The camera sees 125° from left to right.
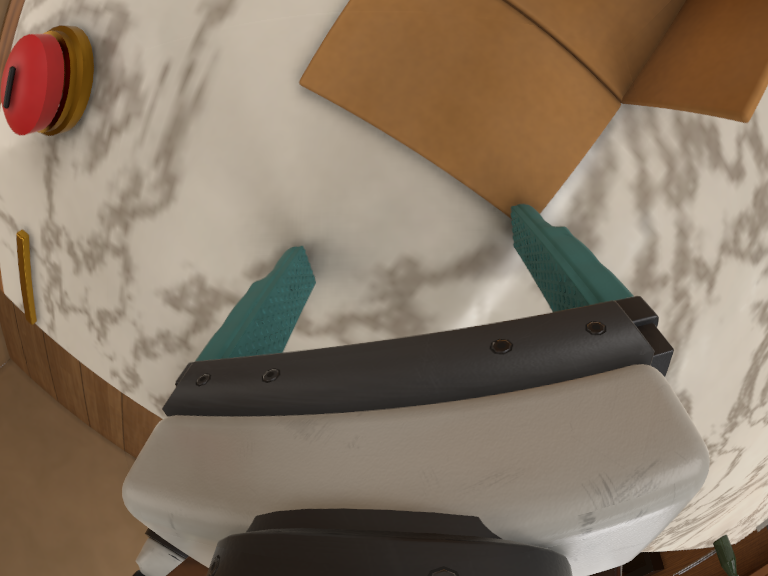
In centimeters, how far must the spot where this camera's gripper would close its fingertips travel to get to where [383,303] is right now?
4.3

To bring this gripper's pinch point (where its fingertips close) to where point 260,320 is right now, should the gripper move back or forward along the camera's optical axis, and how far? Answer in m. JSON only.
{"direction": "back", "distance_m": 0.052}

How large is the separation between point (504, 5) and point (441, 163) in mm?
87

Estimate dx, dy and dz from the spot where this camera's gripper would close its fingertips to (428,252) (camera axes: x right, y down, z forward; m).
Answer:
(0.012, 0.003, 0.008)

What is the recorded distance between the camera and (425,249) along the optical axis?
0.19 m

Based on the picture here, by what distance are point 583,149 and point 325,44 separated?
0.14m

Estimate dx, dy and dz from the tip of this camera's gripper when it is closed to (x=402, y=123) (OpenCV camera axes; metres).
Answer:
(-0.004, -0.055, -0.029)

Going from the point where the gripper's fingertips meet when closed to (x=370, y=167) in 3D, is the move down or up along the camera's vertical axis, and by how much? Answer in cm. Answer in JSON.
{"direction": "up", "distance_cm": 3.9}

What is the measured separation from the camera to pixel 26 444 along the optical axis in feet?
5.22

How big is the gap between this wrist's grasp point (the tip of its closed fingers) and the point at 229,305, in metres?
0.13

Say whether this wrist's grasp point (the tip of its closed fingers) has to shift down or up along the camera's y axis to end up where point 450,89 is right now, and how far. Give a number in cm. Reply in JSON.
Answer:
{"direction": "up", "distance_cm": 7.0}

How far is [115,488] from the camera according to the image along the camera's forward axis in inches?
75.83

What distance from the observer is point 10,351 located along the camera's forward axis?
6.068ft

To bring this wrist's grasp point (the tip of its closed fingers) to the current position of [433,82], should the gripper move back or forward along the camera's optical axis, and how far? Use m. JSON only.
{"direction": "back", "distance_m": 0.040}

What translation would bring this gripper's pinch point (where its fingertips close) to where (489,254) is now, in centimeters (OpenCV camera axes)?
(4.6, 0.4, 0.6)

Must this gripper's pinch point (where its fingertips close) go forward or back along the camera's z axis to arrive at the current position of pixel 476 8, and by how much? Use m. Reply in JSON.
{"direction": "back", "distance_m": 0.061}

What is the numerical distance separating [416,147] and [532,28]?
8.5cm

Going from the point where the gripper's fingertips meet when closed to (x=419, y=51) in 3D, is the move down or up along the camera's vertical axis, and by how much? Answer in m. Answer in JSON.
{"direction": "up", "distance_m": 0.086}

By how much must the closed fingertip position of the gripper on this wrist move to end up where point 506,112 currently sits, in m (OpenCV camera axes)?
(0.046, -0.061, -0.037)

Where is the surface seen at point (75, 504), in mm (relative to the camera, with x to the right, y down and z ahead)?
(-2364, 1659, 1593)
